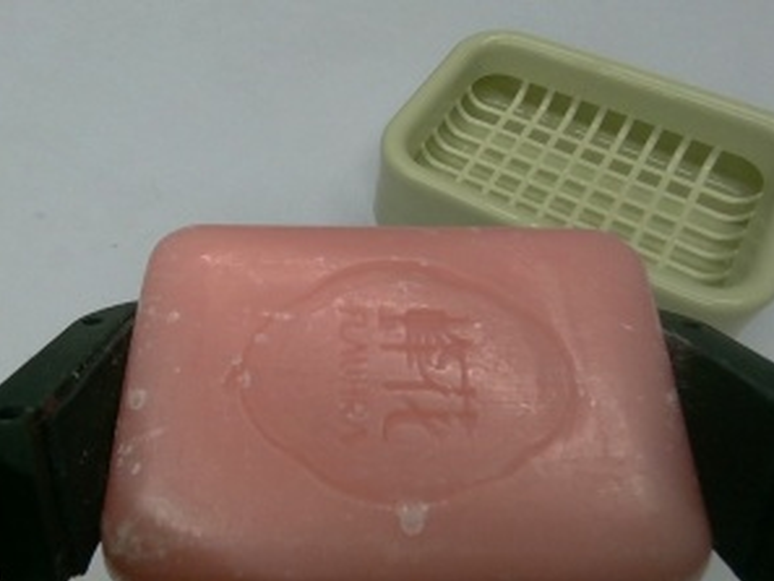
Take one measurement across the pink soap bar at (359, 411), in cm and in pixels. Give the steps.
Actual size ~ 7.1 cm
Endpoints: (125, 409), (680, 415)
Apparent size = sqrt((680 - 125)**2 + (415 - 409)**2) = 555 px
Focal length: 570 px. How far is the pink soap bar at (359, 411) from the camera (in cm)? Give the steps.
Distance = focal length * actual size / apparent size = 570 * 7.1 / 555 = 7.3 cm
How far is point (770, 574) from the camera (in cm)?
6.6
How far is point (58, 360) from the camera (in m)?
0.074
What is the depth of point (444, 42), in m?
0.257
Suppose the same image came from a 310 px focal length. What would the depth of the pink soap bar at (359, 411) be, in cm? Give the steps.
Distance = focal length * actual size / apparent size = 310 * 7.1 / 555 = 4.0 cm
